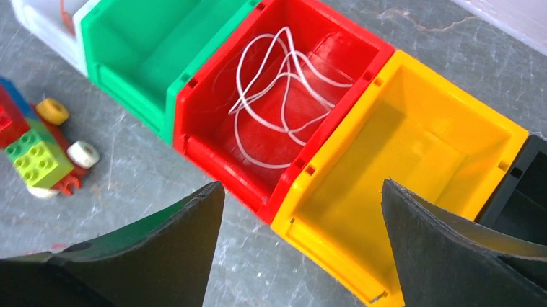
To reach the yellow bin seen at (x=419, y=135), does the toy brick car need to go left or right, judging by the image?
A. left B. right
B.
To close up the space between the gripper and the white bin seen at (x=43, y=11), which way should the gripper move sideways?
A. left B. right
A.
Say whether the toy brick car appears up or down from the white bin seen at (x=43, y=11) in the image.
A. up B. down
B.
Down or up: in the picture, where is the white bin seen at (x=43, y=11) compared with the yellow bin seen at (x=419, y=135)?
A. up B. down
A.
